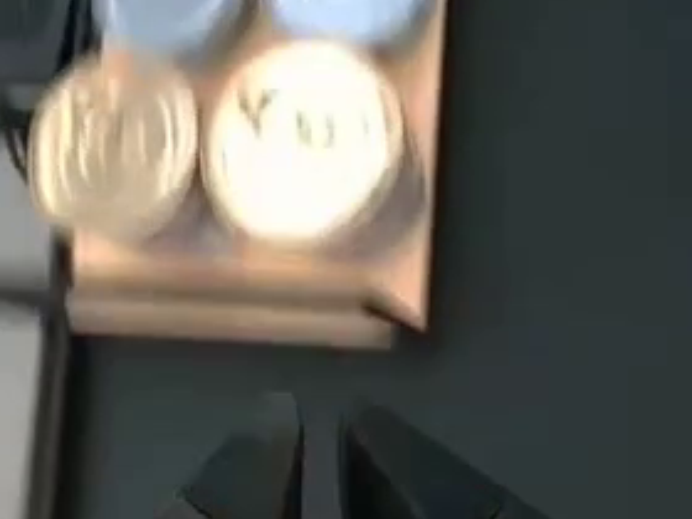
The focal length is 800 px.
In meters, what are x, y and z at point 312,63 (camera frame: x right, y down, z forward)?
(-0.015, -0.083, 0.344)

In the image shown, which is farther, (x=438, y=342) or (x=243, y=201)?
(x=438, y=342)

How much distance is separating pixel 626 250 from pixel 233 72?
0.225 m

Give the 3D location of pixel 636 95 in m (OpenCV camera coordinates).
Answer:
(0.147, -0.084, 0.439)

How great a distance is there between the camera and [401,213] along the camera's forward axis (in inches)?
14.38

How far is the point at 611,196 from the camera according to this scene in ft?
1.411

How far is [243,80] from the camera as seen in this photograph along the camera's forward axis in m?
0.350

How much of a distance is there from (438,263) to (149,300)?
6.16 inches

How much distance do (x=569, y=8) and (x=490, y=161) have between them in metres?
0.093

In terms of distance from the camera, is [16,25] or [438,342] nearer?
[438,342]

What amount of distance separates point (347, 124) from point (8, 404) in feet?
4.247

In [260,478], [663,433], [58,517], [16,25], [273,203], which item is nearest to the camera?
[260,478]

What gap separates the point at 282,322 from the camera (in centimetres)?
40.8

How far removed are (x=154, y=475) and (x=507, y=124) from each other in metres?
0.278

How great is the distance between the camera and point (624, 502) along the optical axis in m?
0.394

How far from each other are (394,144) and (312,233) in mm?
48

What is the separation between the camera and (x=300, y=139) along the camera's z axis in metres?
0.338

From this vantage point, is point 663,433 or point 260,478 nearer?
point 260,478

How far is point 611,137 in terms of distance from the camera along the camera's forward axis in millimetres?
437

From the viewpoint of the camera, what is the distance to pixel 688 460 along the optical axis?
1.290ft

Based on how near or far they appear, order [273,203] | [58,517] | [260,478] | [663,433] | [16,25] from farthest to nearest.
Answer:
1. [16,25]
2. [58,517]
3. [663,433]
4. [273,203]
5. [260,478]

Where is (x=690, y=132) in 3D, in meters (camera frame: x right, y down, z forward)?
(0.170, -0.063, 0.429)

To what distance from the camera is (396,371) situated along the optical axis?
433 mm
